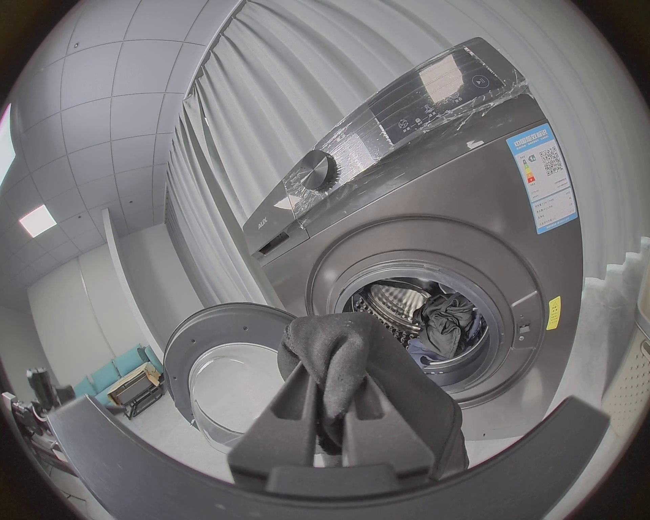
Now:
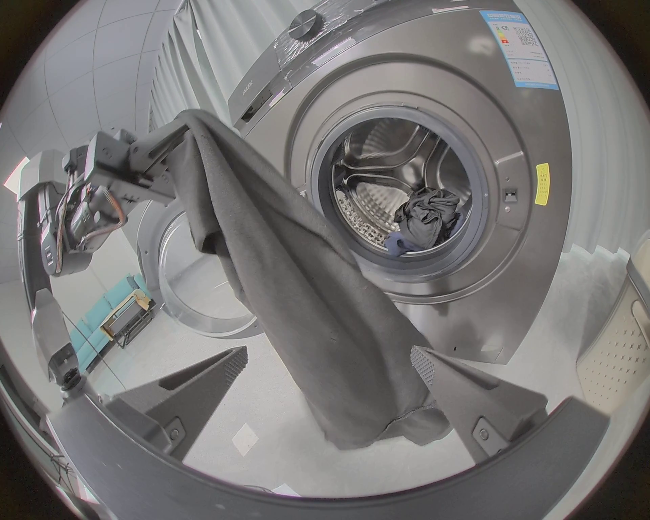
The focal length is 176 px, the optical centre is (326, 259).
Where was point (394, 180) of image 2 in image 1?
[408, 285]
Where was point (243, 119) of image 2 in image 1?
[260, 251]
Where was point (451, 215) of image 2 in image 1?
[468, 319]
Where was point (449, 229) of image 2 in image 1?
[467, 331]
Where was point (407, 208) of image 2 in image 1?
[424, 313]
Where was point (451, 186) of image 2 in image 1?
hidden
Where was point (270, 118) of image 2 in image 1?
[288, 259]
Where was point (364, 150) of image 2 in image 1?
hidden
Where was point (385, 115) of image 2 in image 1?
[405, 275]
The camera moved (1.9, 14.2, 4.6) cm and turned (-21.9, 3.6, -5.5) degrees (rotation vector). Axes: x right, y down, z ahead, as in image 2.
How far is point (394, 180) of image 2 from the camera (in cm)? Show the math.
Match in image 1: (408, 285)
Lens distortion: too large to triangulate
Depth by eye ~ 50.9 cm
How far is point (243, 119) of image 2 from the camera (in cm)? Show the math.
Match in image 1: (260, 251)
Lens distortion: too large to triangulate
Depth by eye ~ 32.2 cm
